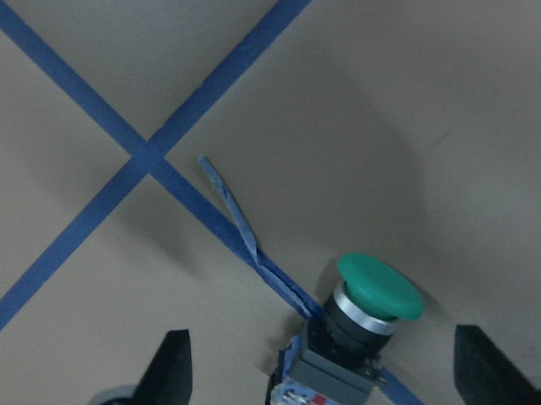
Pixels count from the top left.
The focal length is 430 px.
Q1. Is the green button to the gripper's left or to its right?
A1. right

Q2. In the eye-in-hand camera, how far vertically is the green button from the gripper's approach line?
A2. 0.014 m up

Q3. How much does the wrist need to advance for the fingertips to be even with the green button?
A3. roughly 0.015 m

